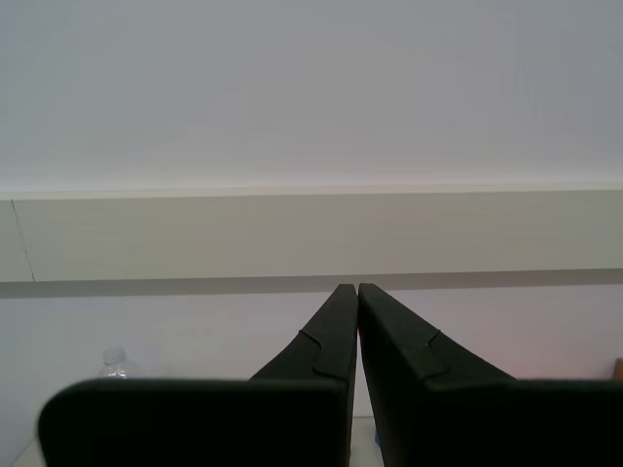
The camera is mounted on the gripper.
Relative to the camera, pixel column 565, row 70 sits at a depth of 16.9 inches.
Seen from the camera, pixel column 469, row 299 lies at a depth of 19.7 inches.
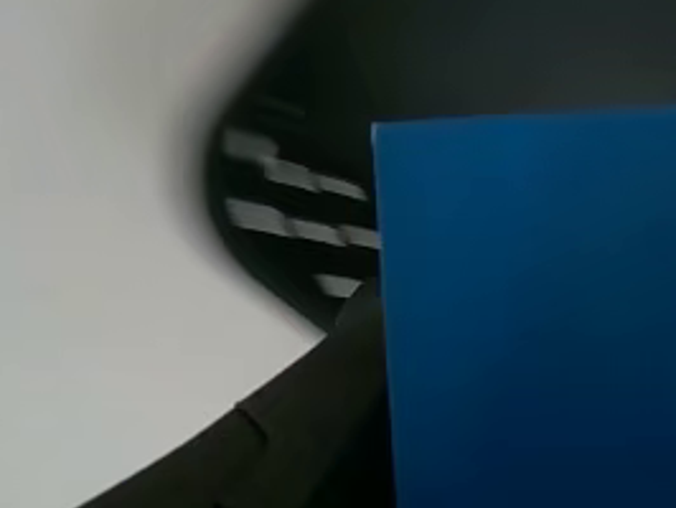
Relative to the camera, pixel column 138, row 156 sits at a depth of 10.7 inches.
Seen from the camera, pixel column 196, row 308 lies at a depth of 11.5 inches.
